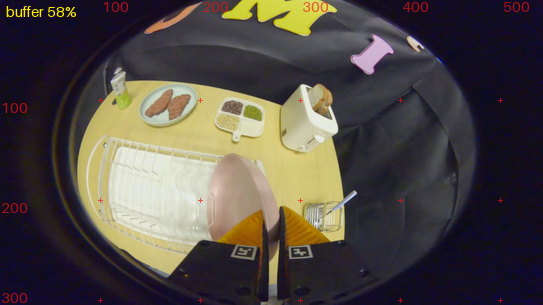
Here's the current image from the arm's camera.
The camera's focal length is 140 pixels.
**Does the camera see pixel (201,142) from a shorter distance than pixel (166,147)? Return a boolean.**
false

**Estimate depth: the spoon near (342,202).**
311 mm

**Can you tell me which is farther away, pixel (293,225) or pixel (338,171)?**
pixel (338,171)

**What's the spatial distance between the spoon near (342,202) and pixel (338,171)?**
264 mm

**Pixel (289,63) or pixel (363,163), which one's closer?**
pixel (289,63)

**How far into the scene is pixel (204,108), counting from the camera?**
408 mm

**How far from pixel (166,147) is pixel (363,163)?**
1010 mm

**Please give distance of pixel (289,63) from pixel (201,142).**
487 mm

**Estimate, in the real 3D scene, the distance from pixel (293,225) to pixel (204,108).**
483 mm

